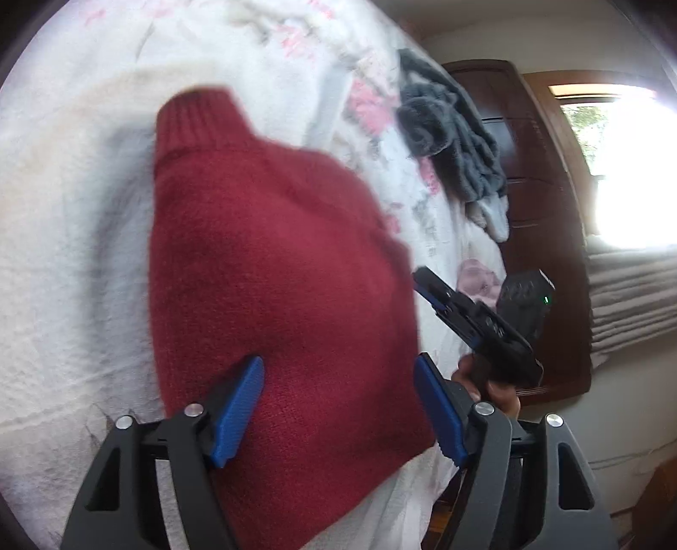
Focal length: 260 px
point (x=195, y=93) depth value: 12.3 centimetres
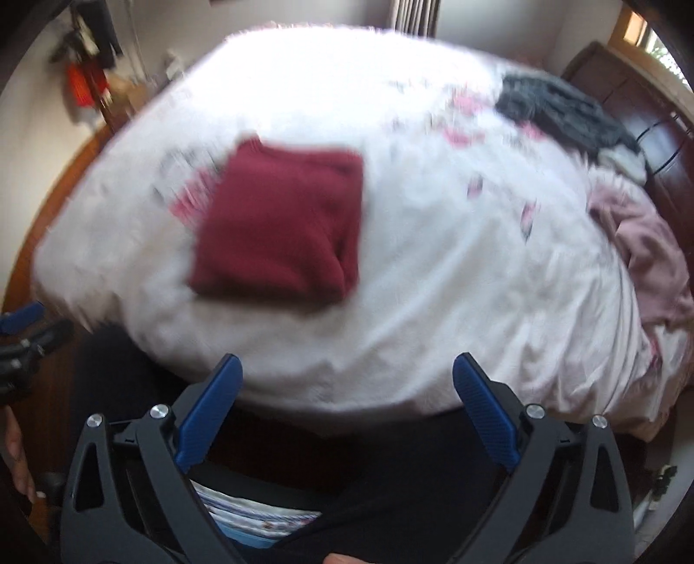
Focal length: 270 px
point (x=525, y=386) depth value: 30.6 centimetres
